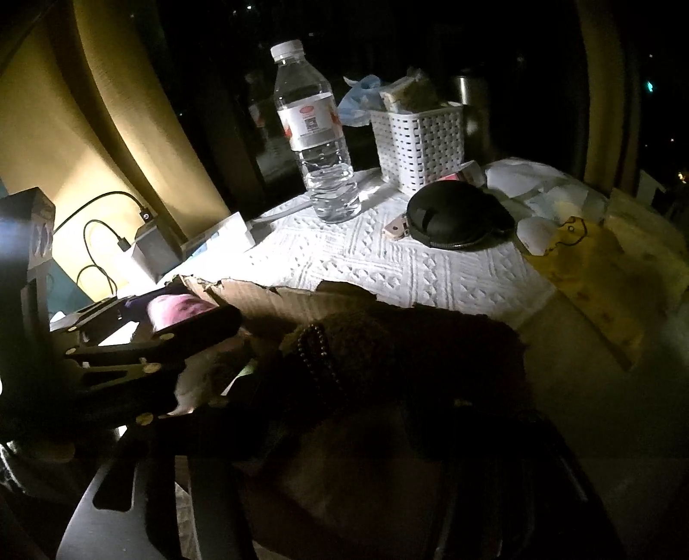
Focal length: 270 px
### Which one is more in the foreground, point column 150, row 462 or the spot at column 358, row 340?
Point column 150, row 462.

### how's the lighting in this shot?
It's mostly dark and uneven, with a bright patch on the left side of the table and deep shadow in the foreground.

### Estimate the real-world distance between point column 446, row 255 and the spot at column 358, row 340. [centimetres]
About 17 centimeters.

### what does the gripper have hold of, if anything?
It's hard to tell in the shadow, but there's a pink and whitish soft-looking item right by the dark jaws on the left.

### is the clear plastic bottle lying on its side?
No, it's upright.

